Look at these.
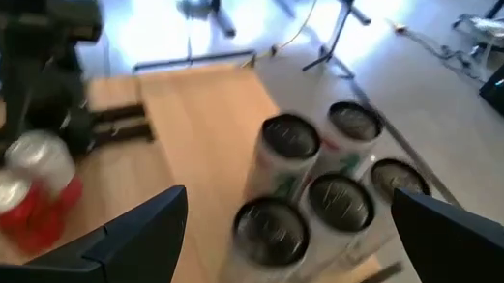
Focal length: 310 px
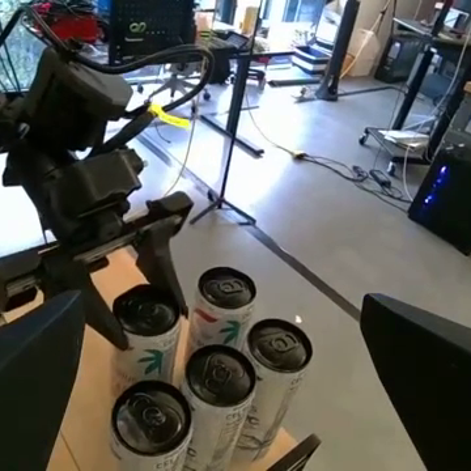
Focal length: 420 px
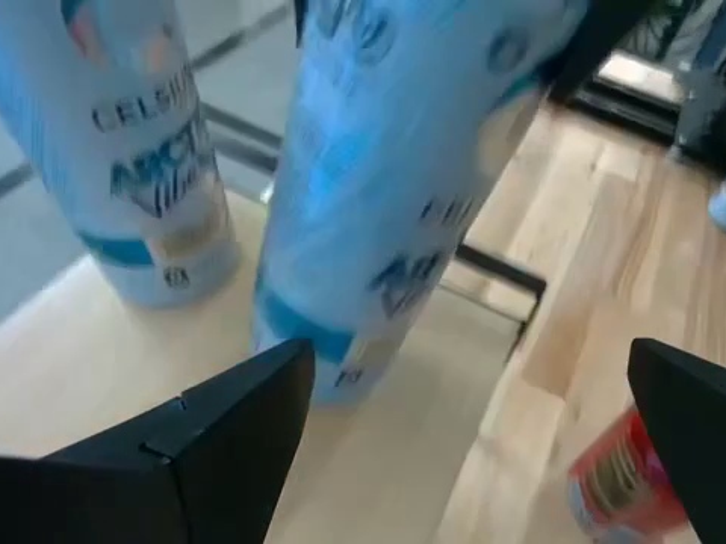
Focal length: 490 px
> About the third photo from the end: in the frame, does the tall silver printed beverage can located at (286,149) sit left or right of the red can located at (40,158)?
Right
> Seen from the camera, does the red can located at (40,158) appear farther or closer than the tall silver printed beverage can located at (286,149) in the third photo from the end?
Farther
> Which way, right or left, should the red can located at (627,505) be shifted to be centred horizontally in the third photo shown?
Left
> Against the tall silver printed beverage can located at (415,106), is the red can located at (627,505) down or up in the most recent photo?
Down
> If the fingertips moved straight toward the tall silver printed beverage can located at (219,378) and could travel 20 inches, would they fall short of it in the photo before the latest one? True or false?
False
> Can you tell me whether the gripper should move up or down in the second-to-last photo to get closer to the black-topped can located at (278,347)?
Down
